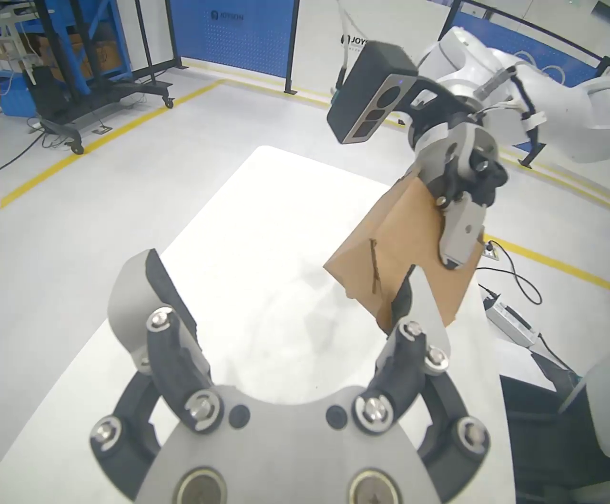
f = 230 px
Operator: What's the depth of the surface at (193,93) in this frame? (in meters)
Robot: Roughly 2.4 m.
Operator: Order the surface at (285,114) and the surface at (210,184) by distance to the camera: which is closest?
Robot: The nearer one is the surface at (210,184).
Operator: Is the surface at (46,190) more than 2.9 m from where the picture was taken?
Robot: no
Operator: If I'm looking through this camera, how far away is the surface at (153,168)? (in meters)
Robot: Somewhere near 1.5 m.
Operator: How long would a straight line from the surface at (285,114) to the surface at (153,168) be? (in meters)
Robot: 1.5 m
